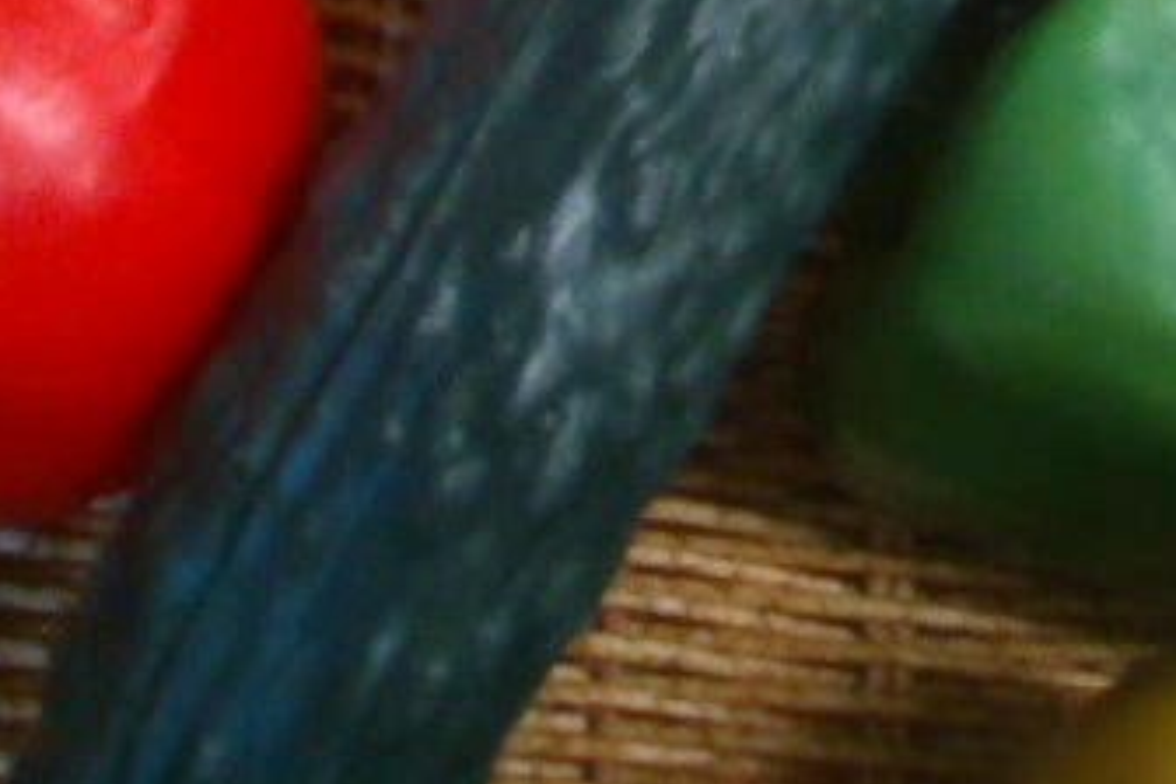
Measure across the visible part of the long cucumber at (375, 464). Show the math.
Physical size ≈ 3.6 cm
Edges: (213, 366), (595, 599)
Size in pixels = √((595 - 213)² + (599 - 366)²) = 447 px
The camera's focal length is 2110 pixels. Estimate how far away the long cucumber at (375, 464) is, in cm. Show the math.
Depth = focal length × physical size / size in pixels = 2110 × 3.6 / 447 = 17.0 cm
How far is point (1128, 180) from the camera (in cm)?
17.4
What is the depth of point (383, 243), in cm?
16.1
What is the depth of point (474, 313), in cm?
16.0
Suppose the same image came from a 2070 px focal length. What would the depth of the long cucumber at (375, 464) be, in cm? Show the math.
Depth = focal length × physical size / size in pixels = 2070 × 3.6 / 447 = 16.7 cm
